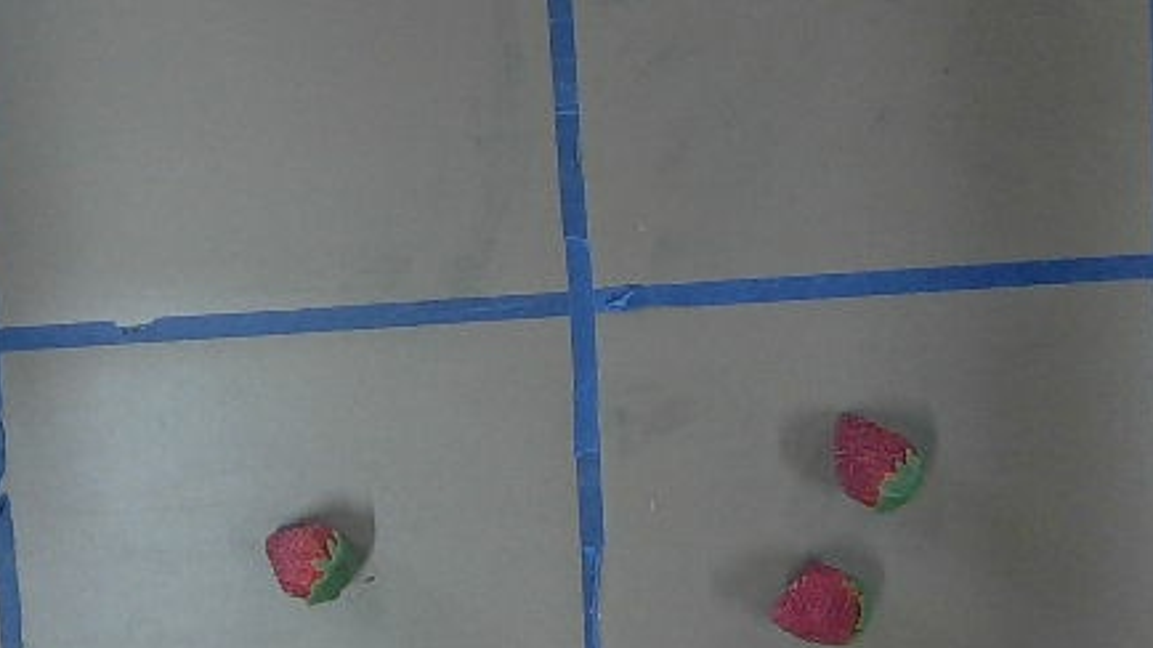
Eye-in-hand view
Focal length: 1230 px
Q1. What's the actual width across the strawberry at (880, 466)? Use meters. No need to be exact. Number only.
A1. 0.04

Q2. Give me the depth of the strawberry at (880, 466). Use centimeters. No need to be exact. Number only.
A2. 47

